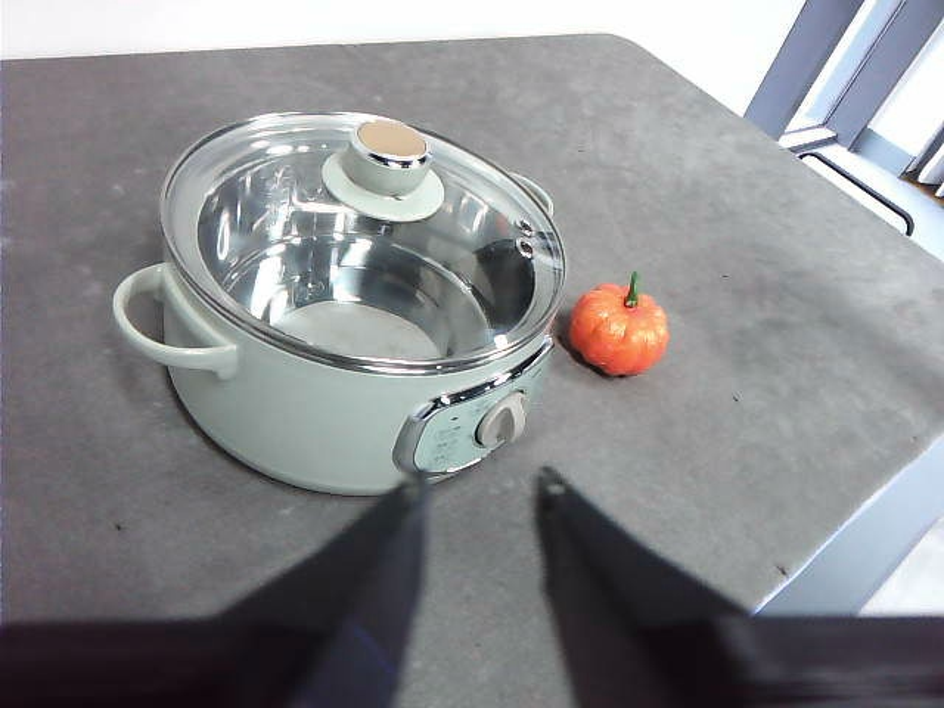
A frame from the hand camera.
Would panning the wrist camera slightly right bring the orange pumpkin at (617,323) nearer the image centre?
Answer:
yes
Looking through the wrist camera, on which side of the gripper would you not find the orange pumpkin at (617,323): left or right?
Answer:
left
